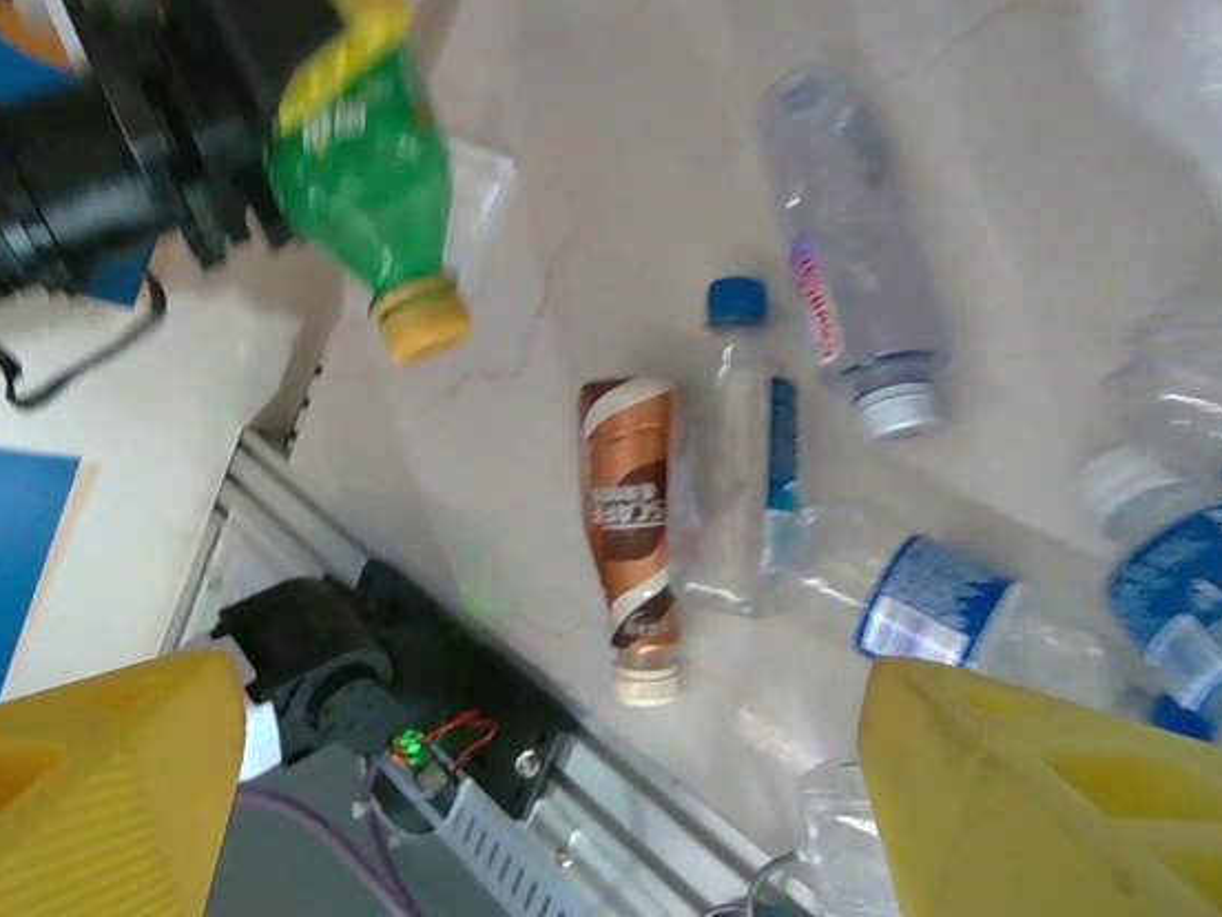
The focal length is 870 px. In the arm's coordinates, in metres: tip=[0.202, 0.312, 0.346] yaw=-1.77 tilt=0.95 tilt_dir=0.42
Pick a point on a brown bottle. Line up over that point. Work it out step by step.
Brown bottle: at (636, 532)
Going straight down, the gripper lands at: (1051, 644)
Offset right in the image ≈ -0.172 m
Offset up in the image ≈ 0.049 m
Image right, in the arm's axes = (cos(yaw), sin(yaw)) = (cos(-1.77), sin(-1.77)) = (-0.198, -0.980)
Image up, in the arm's axes = (-sin(yaw), cos(yaw)) = (0.980, -0.198)
Move = offset right × image right + offset up × image up = -0.172 × (-0.198, -0.980) + 0.049 × (0.980, -0.198) = (0.082, 0.159) m
New position = tip + move = (0.202, 0.312) + (0.082, 0.159) = (0.284, 0.471) m
Distance to move = √(0.082² + 0.159²) = 0.179 m
Lined up to begin with (within 0.02 m)? 0.179 ≥ 0.02, so no
